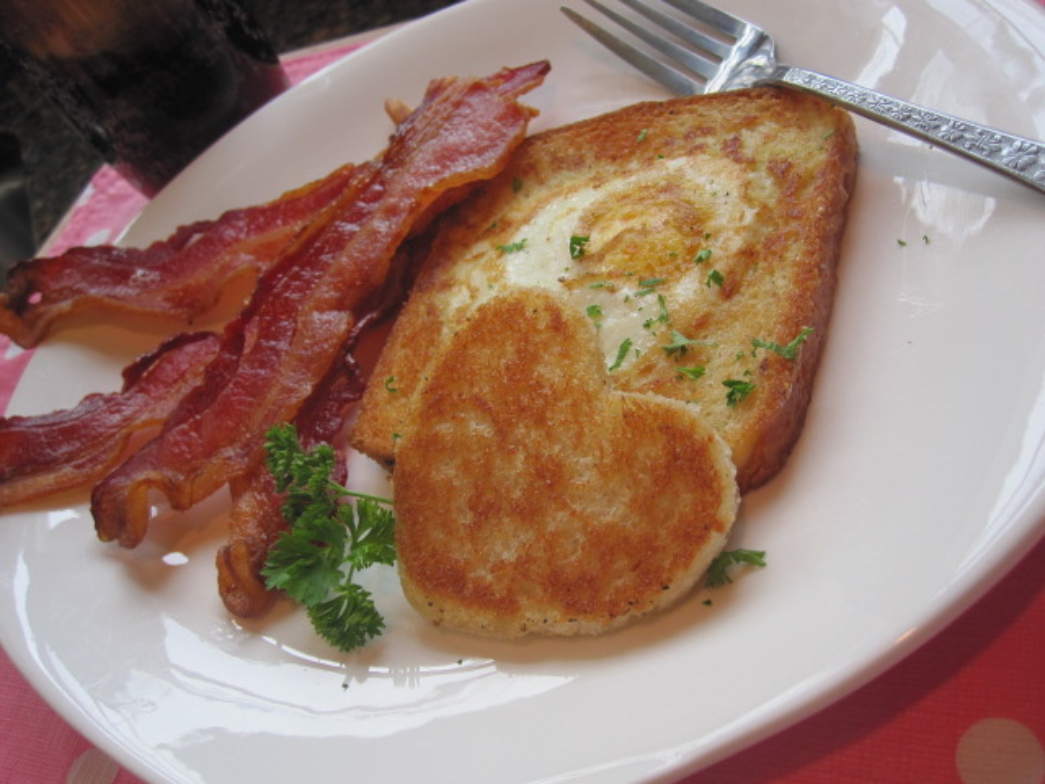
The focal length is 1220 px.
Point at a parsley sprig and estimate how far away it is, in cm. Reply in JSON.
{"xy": [327, 541], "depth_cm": 25.9}
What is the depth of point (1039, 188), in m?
0.232
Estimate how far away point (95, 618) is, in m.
0.276
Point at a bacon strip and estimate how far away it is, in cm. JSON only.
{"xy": [314, 299], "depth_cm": 30.4}
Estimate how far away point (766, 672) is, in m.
0.213
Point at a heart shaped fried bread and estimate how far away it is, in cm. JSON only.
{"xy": [551, 482], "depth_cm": 24.5}
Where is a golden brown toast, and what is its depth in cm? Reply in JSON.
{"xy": [657, 260], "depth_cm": 26.3}
